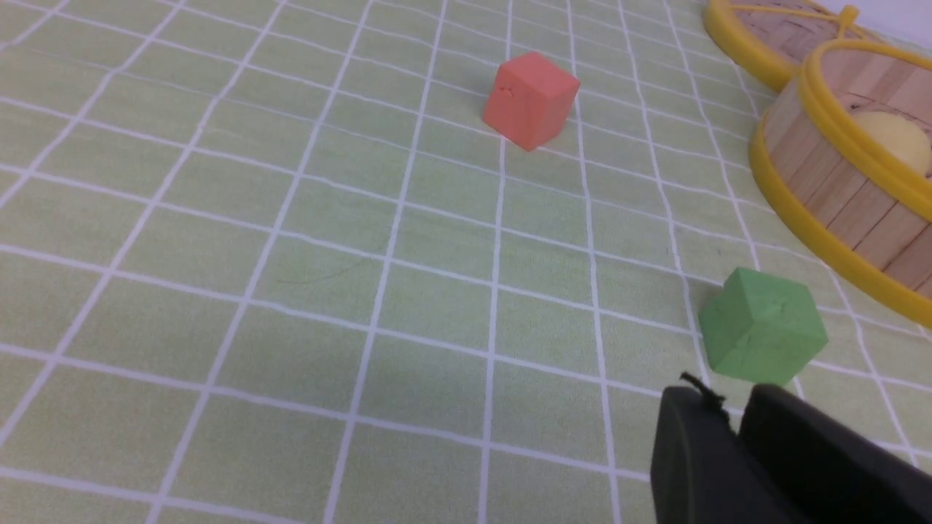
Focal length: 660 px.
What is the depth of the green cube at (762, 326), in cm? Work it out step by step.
Actual size ≈ 4.8 cm
Endpoints: (748, 380), (776, 276)
Apparent size = √((776 - 748)² + (380 - 276)²) = 108 px
Distance = focal length · actual size / apparent size = 660 · 4.8 / 108 = 29.3 cm
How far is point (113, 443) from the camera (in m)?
0.20
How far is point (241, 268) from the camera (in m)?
0.26
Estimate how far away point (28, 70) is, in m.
0.30
